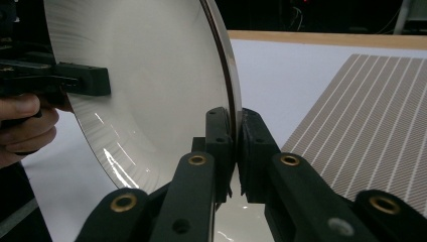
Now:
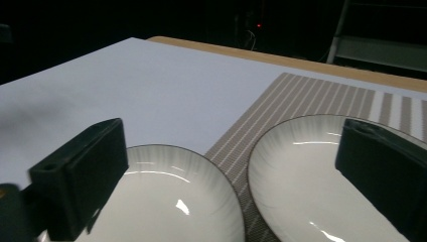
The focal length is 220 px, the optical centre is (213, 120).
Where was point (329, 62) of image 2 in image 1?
[399, 29]
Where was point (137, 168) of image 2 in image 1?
hidden
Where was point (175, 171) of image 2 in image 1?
hidden
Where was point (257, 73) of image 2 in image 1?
[320, 58]
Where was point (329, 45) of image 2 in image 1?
[398, 9]
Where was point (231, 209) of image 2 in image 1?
hidden
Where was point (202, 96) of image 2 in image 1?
[262, 91]
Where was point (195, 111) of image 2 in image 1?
[257, 108]
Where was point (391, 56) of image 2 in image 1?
out of view
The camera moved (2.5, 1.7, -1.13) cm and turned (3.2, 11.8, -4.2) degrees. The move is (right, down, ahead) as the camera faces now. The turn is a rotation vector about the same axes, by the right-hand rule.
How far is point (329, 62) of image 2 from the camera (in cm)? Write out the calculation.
Same point in image 1: (399, 29)
Lens distortion: small
Without the rotation = (399, 29) rotated by (-3.2, -11.8, 4.2) degrees = (334, 64)
Shift in x = 334 - 329 = 5 px, too small to triangulate
Estimated depth ≈ 152.7 cm
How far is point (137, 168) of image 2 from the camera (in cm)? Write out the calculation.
Same point in image 1: hidden, so can't triangulate
Estimated depth ≈ 22.6 cm
